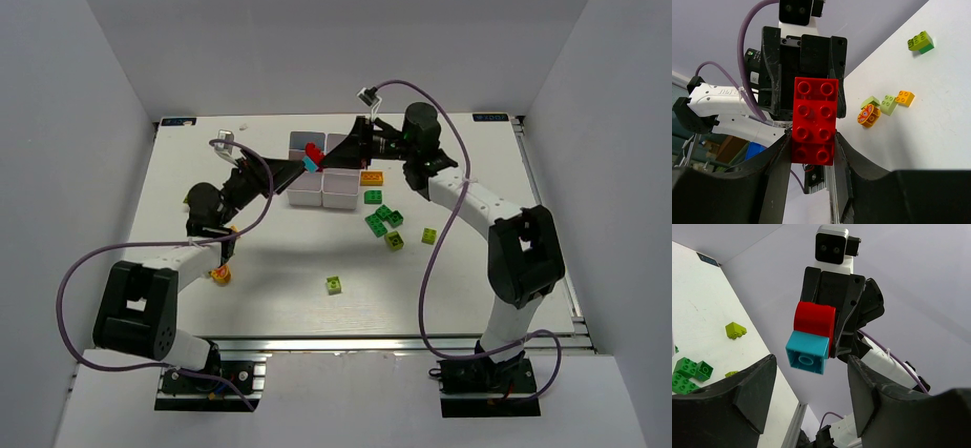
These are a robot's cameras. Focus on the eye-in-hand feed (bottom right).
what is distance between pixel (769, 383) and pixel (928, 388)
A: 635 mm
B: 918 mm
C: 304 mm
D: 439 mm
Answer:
D
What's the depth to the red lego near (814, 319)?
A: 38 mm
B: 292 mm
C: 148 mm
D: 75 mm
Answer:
C
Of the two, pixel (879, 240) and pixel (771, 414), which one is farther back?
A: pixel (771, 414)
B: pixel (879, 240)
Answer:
B
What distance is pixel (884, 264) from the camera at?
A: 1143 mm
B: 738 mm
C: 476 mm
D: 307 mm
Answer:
B
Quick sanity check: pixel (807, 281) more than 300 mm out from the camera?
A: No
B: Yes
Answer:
A
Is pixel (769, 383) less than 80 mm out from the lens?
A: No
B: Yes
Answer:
A
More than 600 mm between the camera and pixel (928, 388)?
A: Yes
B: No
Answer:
B
